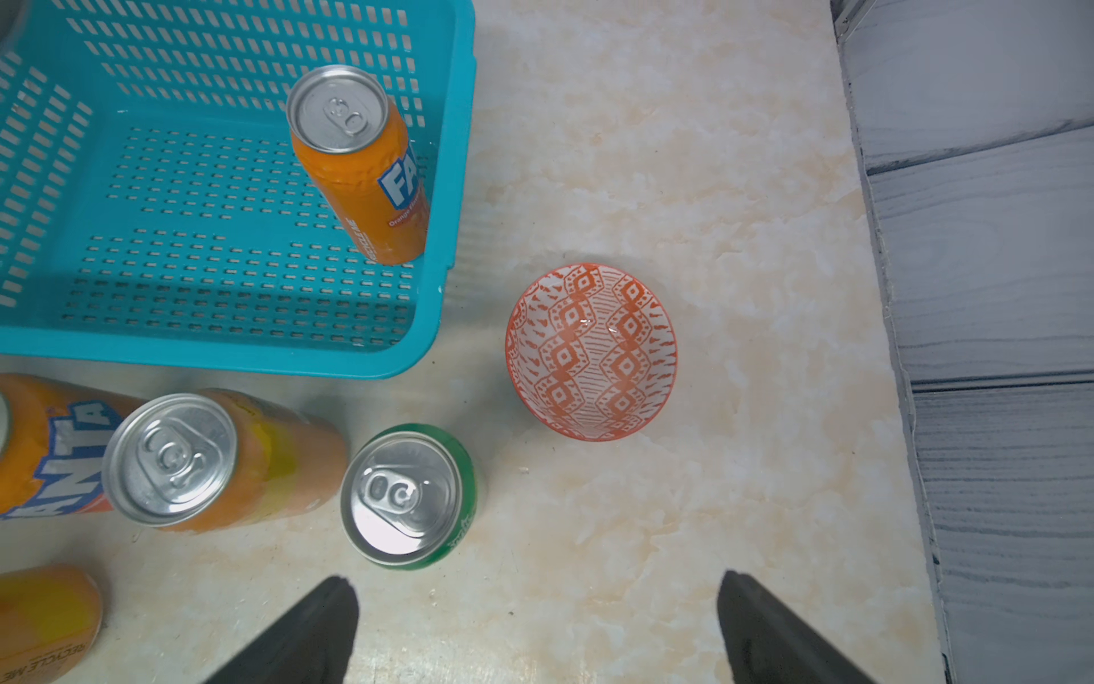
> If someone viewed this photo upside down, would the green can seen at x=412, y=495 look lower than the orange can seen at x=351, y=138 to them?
no
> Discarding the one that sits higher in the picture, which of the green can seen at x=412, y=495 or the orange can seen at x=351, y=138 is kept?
the green can
